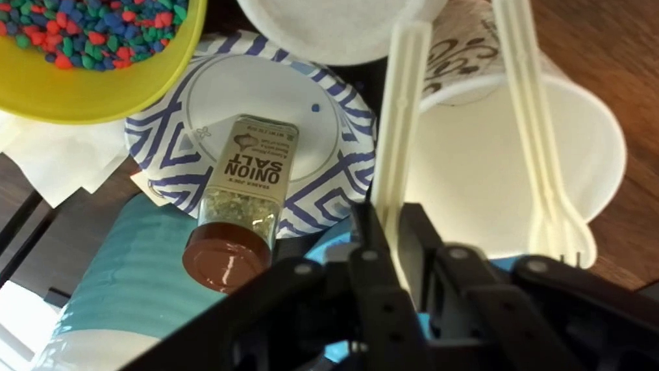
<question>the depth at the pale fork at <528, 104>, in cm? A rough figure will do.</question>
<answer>15 cm</answer>
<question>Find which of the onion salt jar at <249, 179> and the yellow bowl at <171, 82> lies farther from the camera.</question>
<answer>the onion salt jar</answer>
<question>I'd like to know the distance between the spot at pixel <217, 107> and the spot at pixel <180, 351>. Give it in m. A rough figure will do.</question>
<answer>0.22 m</answer>
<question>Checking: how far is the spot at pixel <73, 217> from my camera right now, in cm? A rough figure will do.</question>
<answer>38 cm</answer>
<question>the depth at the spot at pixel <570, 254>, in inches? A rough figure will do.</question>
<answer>7 in</answer>
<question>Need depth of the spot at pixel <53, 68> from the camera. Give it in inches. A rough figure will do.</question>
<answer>10 in</answer>
